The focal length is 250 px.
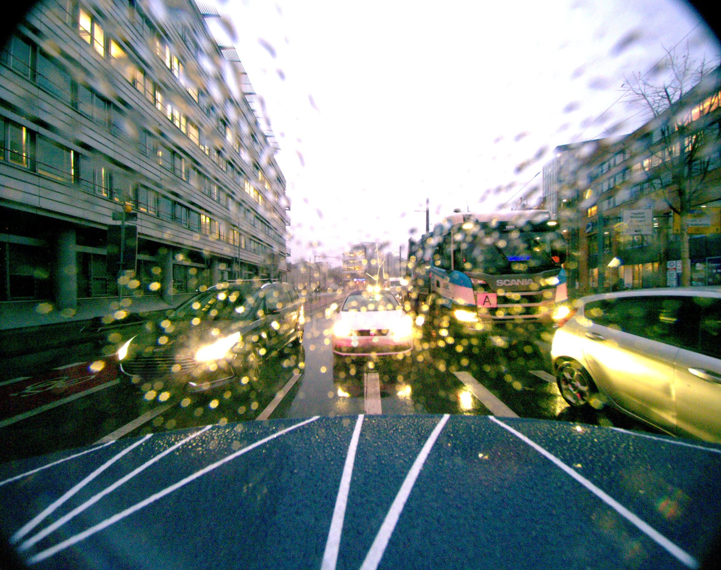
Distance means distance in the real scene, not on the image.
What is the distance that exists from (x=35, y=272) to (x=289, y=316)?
1254 cm

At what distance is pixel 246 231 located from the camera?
92.8 ft

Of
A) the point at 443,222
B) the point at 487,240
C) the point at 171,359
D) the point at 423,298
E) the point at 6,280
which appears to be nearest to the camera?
the point at 171,359

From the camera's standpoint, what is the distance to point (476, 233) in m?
4.99

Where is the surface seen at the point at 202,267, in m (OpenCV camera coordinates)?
(-13.51, -1.69, 21.43)

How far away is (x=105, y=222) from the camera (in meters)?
11.7

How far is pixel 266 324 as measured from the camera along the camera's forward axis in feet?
15.8

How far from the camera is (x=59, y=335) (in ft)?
30.0

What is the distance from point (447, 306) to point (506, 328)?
1.18 m

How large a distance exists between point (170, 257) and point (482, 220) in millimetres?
19027

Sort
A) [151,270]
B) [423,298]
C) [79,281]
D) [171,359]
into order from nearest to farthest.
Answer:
[171,359] → [423,298] → [79,281] → [151,270]

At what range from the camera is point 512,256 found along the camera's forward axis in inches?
239

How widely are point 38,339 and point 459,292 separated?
13.6 metres

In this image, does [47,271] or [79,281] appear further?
[79,281]

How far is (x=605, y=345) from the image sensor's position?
261cm

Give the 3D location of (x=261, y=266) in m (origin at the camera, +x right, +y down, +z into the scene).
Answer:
(-13.70, -2.90, 34.49)

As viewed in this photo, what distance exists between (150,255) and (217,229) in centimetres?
696

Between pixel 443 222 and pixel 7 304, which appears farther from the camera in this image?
pixel 7 304

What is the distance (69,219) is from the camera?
1036 cm

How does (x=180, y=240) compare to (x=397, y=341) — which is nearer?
(x=397, y=341)

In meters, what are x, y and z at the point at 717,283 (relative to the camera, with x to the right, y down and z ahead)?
(38.25, -0.43, 27.21)

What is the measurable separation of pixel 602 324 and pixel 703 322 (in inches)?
35.7

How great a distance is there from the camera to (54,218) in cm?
982
